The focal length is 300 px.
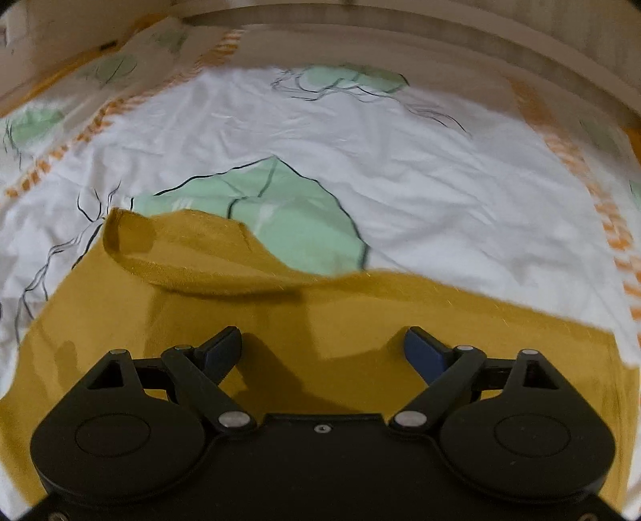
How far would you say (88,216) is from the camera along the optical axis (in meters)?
0.241

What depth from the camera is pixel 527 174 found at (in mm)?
290

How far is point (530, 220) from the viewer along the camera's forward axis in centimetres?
23.5

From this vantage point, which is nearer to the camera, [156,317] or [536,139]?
[156,317]

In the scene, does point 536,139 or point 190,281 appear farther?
point 536,139

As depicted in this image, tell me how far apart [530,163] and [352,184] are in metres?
0.255

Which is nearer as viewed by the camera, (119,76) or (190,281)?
(190,281)

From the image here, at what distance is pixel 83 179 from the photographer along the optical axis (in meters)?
0.280

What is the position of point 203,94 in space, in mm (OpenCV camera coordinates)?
(-222, -310, 457)

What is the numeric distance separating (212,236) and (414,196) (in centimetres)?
16.9

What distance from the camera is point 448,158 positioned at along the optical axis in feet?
0.974

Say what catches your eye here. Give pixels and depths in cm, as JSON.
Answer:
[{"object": "garment", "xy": [320, 320], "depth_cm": 15.8}]

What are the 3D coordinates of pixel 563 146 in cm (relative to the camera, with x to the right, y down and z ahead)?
(43.9, -21.4, 38.8)

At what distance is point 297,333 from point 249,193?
158mm

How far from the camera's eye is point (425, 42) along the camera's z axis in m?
0.633

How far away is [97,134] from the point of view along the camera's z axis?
14.72 inches

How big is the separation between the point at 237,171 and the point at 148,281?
0.518 ft

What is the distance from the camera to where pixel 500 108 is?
483mm
